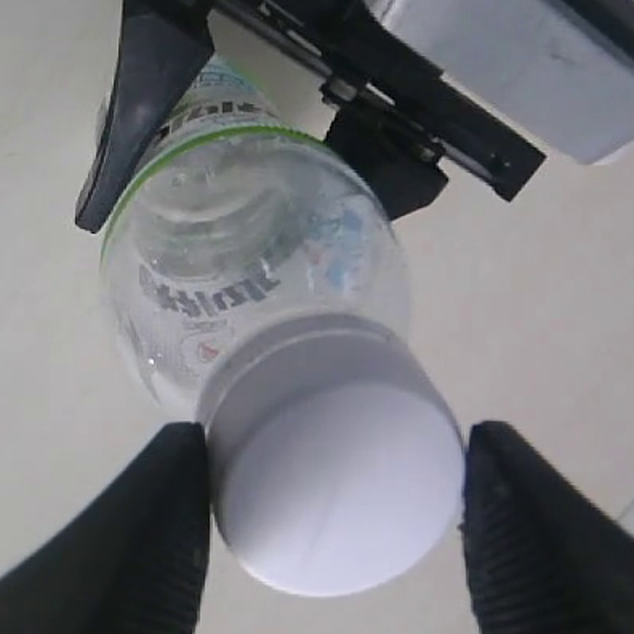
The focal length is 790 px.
Q1. Point to the cap, then give the depth in meters.
A1. (x=332, y=493), 0.11 m

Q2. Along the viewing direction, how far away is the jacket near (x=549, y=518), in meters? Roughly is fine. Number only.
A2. Not in view

